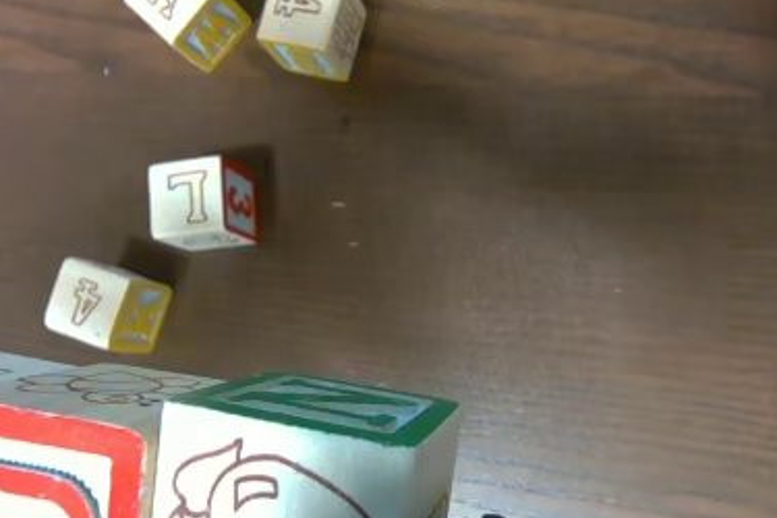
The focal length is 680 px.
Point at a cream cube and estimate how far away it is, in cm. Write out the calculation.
Position in the image: (311, 23)
Endpoints: (266, 9), (360, 34)
Span in the image = √((360 - 266)² + (34 - 9)²) = 97 px
Real span ≈ 3.6 cm
Depth = focal length × real span / span in the image = 680 × 3.6 / 97 = 25.2 cm
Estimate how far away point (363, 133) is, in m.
0.27
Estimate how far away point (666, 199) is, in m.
0.25
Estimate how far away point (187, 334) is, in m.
0.28
